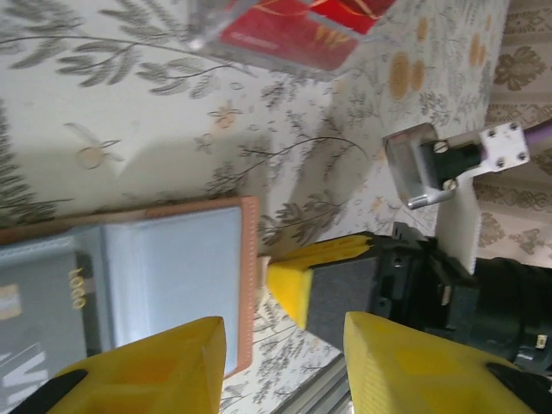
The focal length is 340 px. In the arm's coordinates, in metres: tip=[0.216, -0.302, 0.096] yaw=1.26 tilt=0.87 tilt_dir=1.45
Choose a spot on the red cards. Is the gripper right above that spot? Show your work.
Red cards: at (293, 26)
Going straight down, the gripper lands at: (158, 261)
Offset right in the image: about 0.068 m
Offset up in the image: about 0.092 m
Image right, in the arm's axes = (cos(yaw), sin(yaw)) = (cos(1.26), sin(1.26)) = (0.306, 0.952)
Image up, in the arm's axes = (-sin(yaw), cos(yaw)) = (-0.952, 0.306)
Move = offset right * image right + offset up * image up = 0.068 * (0.306, 0.952) + 0.092 * (-0.952, 0.306) = (-0.067, 0.093) m
New position = tip + move = (0.216, -0.302) + (-0.067, 0.093) = (0.149, -0.209) m
Length of the move = sqrt((-0.067)^2 + 0.093^2) = 0.115 m
Lined up (within 0.02 m)? 0.115 >= 0.02, so no
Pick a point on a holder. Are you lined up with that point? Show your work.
Holder: at (165, 268)
Going straight down, the gripper lands at: (158, 261)
Offset right in the image: about 0.002 m
Offset up in the image: about -0.004 m
Image right, in the arm's axes = (cos(yaw), sin(yaw)) = (cos(1.26), sin(1.26)) = (0.306, 0.952)
Image up, in the arm's axes = (-sin(yaw), cos(yaw)) = (-0.952, 0.306)
Move = offset right * image right + offset up * image up = 0.002 * (0.306, 0.952) + (-0.004) * (-0.952, 0.306) = (0.004, 0.001) m
New position = tip + move = (0.216, -0.302) + (0.004, 0.001) = (0.220, -0.301) m
Length of the move = sqrt(0.004^2 + 0.001^2) = 0.004 m
Lined up (within 0.02 m)? 0.004 < 0.02, so yes
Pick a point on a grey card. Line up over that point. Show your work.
Grey card: at (43, 337)
Going straight down, the gripper lands at: (158, 261)
Offset right in the image: about -0.043 m
Offset up in the image: about -0.012 m
Image right, in the arm's axes = (cos(yaw), sin(yaw)) = (cos(1.26), sin(1.26)) = (0.306, 0.952)
Image up, in the arm's axes = (-sin(yaw), cos(yaw)) = (-0.952, 0.306)
Move = offset right * image right + offset up * image up = -0.043 * (0.306, 0.952) + (-0.012) * (-0.952, 0.306) = (-0.002, -0.045) m
New position = tip + move = (0.216, -0.302) + (-0.002, -0.045) = (0.214, -0.347) m
Length of the move = sqrt((-0.002)^2 + (-0.045)^2) = 0.045 m
Lined up before the move (within 0.02 m)? 0.045 >= 0.02, so no
